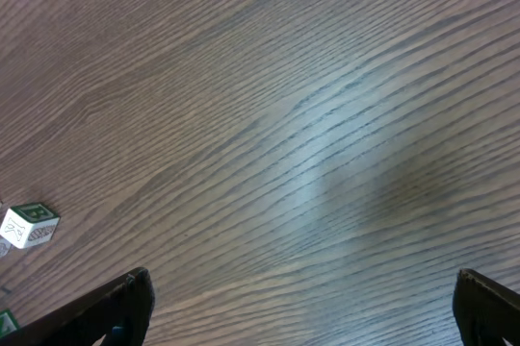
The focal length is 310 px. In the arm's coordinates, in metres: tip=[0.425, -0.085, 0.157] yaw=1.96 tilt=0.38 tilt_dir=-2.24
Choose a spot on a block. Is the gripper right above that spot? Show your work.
Block: at (31, 220)
Spot straight below the gripper: (341, 194)
Offset right in the picture ≈ -0.290 m
Offset up in the picture ≈ -0.033 m
Picture right, in the arm's axes = (cos(yaw), sin(yaw)) = (cos(1.96), sin(1.96)) = (-0.379, 0.925)
Picture up, in the arm's axes = (-sin(yaw), cos(yaw)) = (-0.925, -0.379)
Move = offset right × picture right + offset up × picture up = -0.290 × (-0.379, 0.925) + (-0.033) × (-0.925, -0.379) = (0.140, -0.256) m
Goal = tip + move = (0.425, -0.085) + (0.140, -0.256) = (0.565, -0.341) m
Length of the move = √(0.140² + (-0.256)²) = 0.292 m
Lined up (within 0.02 m)? 0.292 ≥ 0.02, so no
